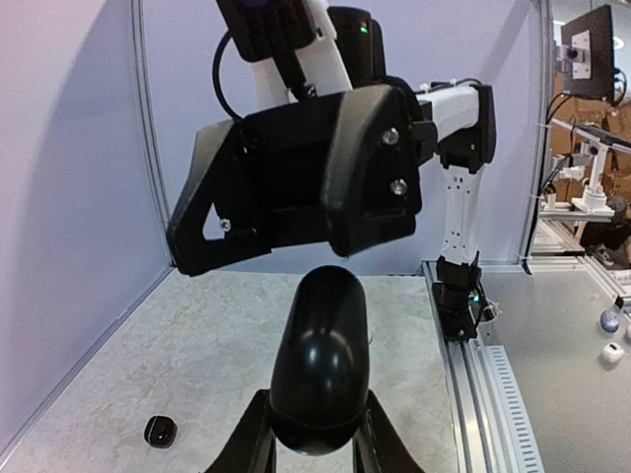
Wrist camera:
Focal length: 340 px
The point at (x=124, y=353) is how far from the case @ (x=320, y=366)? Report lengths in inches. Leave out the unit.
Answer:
27.1
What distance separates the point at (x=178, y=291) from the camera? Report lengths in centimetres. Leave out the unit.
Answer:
81.4
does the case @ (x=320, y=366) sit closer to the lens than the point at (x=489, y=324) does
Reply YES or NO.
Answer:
YES
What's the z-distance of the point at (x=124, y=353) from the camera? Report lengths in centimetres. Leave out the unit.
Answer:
59.8
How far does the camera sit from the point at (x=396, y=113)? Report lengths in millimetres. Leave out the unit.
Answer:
127
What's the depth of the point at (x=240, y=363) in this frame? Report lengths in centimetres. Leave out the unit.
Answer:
58.0
